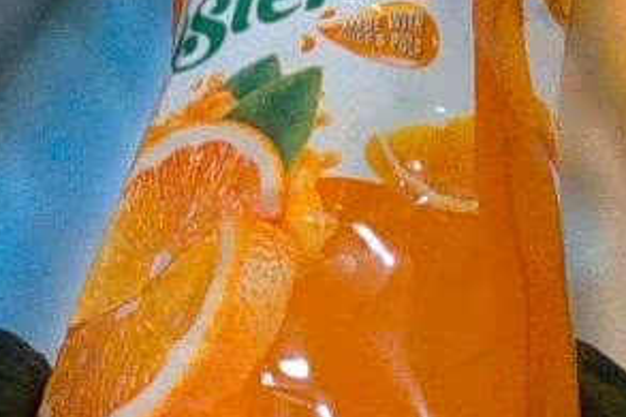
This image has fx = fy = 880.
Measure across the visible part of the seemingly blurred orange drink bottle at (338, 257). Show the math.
True size ~ 4.3 cm
Endpoints: (106, 238), (563, 276)
Apparent size = sqrt((563 - 106)**2 + (276 - 238)**2) = 459 px
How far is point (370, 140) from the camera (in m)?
0.076
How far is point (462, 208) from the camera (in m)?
0.074
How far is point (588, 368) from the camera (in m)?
0.080
